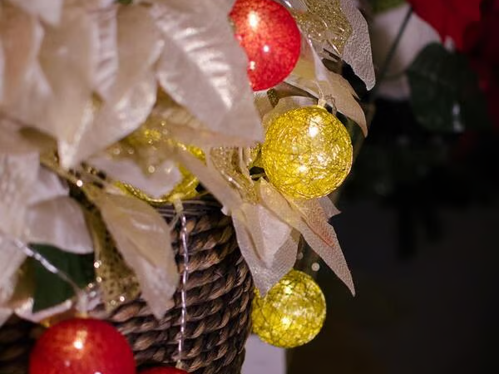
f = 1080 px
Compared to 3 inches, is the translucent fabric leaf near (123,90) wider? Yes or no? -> No.
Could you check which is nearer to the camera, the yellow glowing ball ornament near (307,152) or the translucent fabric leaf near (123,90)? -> translucent fabric leaf
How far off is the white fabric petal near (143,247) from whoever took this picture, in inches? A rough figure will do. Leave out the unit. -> 24
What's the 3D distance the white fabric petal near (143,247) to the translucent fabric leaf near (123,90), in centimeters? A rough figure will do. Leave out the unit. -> 9
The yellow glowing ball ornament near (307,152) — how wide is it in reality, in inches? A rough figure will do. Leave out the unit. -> 2
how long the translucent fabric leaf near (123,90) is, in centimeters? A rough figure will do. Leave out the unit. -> 9
